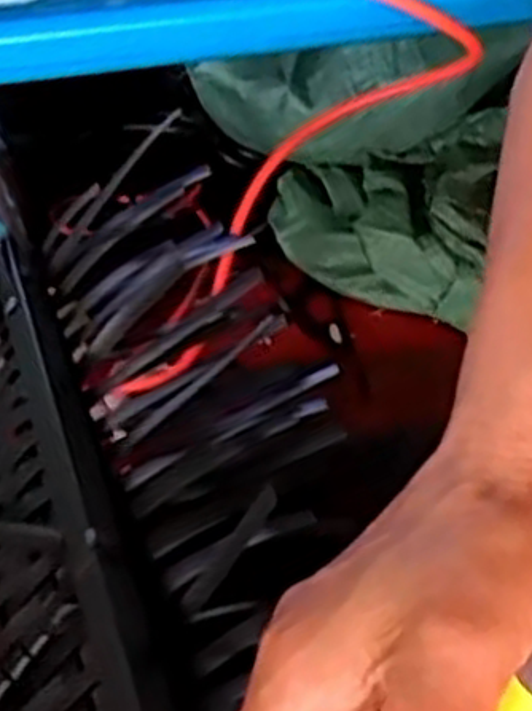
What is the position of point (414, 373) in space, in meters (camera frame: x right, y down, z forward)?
(0.155, 0.019, 1.089)

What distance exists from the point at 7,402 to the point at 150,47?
0.850ft

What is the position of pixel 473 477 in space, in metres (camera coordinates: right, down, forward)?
(0.050, 0.029, 0.254)

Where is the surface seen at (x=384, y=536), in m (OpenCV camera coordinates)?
(0.029, 0.043, 0.256)

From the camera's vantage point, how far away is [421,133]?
1223 mm

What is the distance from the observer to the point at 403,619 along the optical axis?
0.761 ft

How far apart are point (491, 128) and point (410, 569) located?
1.028m

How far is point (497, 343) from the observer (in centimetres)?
27.7

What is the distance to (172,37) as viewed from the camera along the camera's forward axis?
65.3 centimetres

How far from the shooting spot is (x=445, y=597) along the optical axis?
9.08 inches

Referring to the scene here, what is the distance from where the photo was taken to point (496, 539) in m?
0.239

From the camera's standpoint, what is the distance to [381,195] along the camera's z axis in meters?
1.163

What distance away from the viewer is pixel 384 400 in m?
1.057

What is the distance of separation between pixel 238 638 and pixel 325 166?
0.965 metres

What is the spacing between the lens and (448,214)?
3.639 feet
